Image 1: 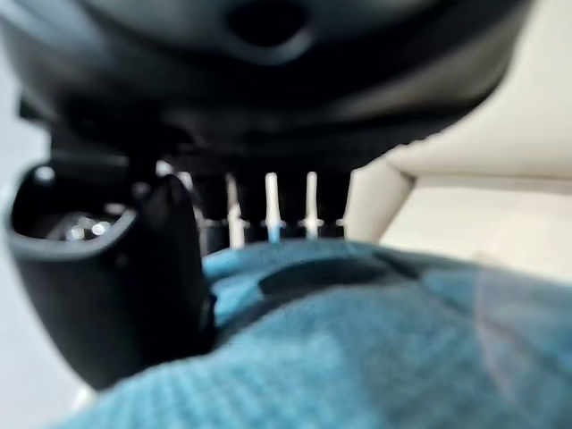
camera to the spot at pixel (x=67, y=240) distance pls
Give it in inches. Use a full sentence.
The estimated depth of the spot at pixel (x=67, y=240) from the camera is 2.6 inches.
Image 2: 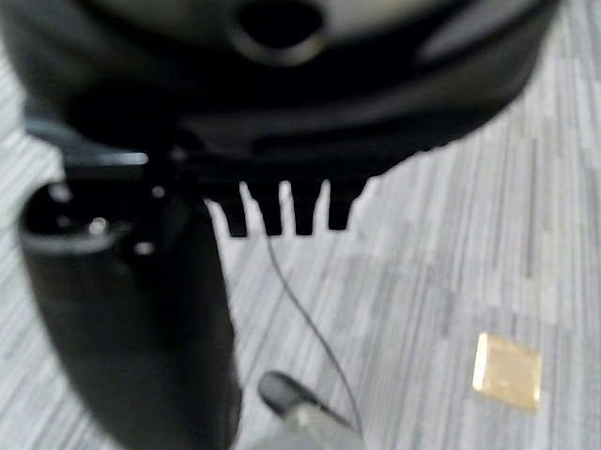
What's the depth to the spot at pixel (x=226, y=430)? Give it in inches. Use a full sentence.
The distance from the camera to the spot at pixel (x=226, y=430) is 5.1 inches.
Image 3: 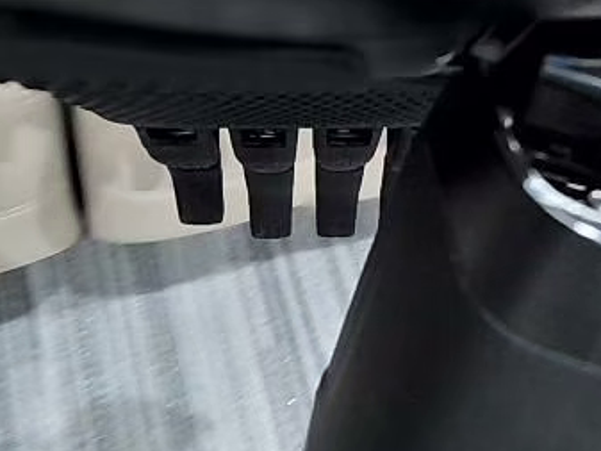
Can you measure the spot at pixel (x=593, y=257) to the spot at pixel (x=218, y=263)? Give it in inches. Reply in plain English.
Straight-line distance, the spot at pixel (x=593, y=257) to the spot at pixel (x=218, y=263): 27.1 inches.
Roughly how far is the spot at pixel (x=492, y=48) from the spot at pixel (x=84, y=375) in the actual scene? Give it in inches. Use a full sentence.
The distance from the spot at pixel (x=492, y=48) to the spot at pixel (x=84, y=375) is 27.2 inches.
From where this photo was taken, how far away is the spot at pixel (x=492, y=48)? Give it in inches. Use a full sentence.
In camera coordinates, the spot at pixel (x=492, y=48) has a depth of 2.5 inches.
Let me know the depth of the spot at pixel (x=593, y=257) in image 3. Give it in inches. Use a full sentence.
The distance between the lens and the spot at pixel (x=593, y=257) in image 3 is 2.2 inches.
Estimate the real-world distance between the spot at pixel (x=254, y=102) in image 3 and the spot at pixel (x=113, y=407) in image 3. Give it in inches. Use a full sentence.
The segment joining the spot at pixel (x=254, y=102) in image 3 and the spot at pixel (x=113, y=407) in image 3 has a length of 25.7 inches.
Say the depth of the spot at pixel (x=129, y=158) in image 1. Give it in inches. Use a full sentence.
From where the picture was taken, the spot at pixel (x=129, y=158) in image 1 is about 2.8 inches away.
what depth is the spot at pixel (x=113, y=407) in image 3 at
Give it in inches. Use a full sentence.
The spot at pixel (x=113, y=407) in image 3 appears at a camera distance of 25.9 inches.
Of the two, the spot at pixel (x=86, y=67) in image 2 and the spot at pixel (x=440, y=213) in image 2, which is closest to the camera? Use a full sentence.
Out of the spot at pixel (x=86, y=67) in image 2 and the spot at pixel (x=440, y=213) in image 2, closest to the camera is the spot at pixel (x=86, y=67) in image 2.
